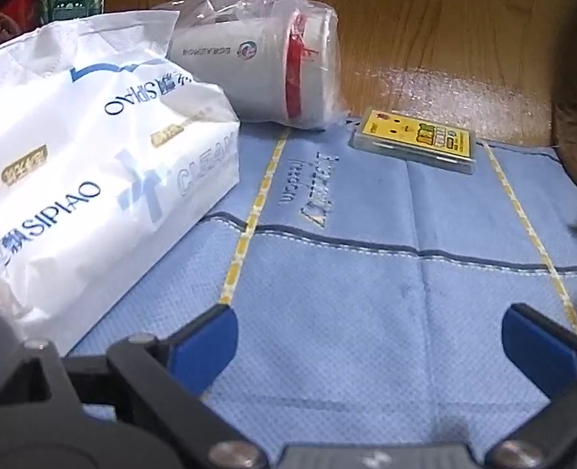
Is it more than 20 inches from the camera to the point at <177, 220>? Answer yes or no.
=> No
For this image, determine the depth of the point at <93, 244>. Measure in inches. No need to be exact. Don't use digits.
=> Six inches
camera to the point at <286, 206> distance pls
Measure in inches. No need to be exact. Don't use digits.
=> Ten inches
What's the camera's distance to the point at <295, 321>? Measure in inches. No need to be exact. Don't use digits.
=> Seven inches
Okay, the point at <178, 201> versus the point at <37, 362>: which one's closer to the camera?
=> The point at <37, 362>
